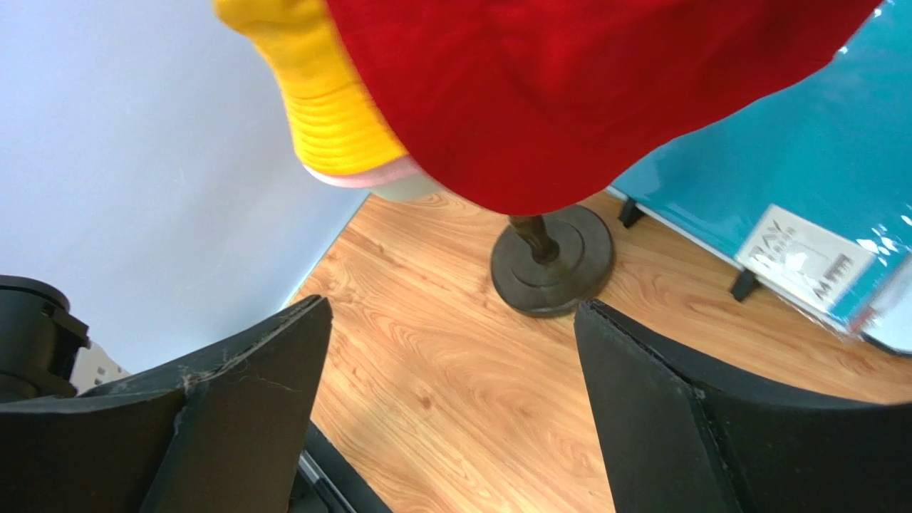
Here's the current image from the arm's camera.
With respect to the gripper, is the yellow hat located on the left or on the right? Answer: left
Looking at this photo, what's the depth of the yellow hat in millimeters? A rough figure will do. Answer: 273
